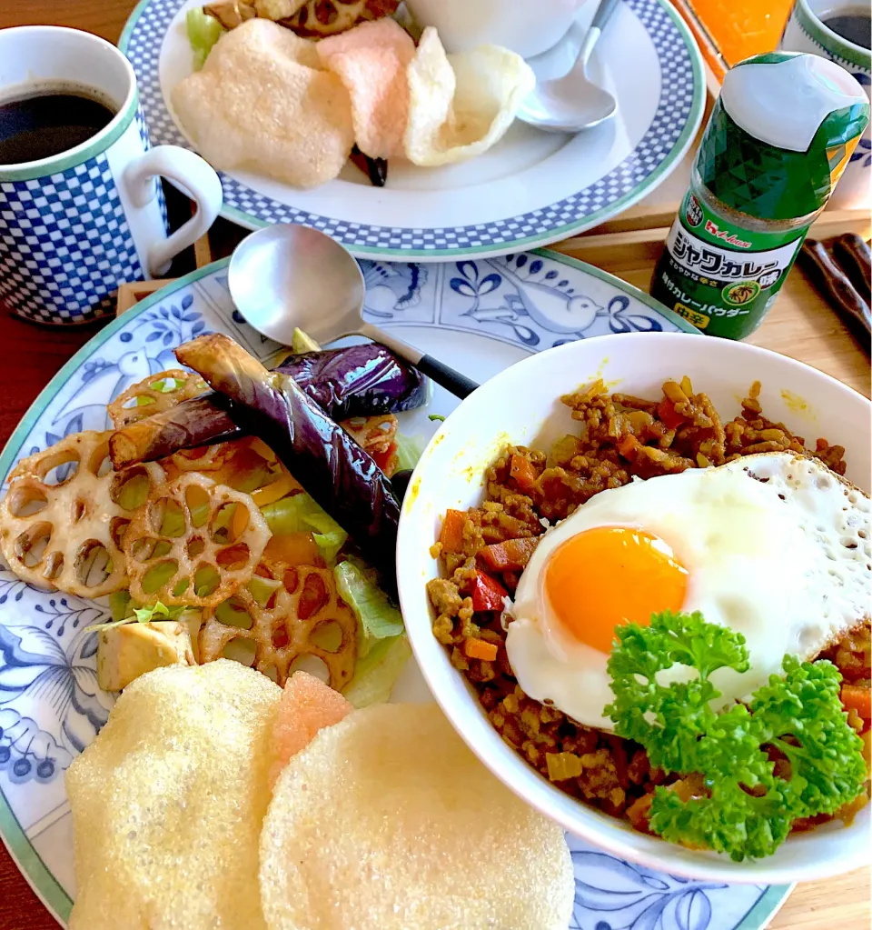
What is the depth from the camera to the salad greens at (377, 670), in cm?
37.2
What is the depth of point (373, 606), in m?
0.371
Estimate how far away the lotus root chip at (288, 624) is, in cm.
37.4
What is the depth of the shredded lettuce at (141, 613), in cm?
37.1
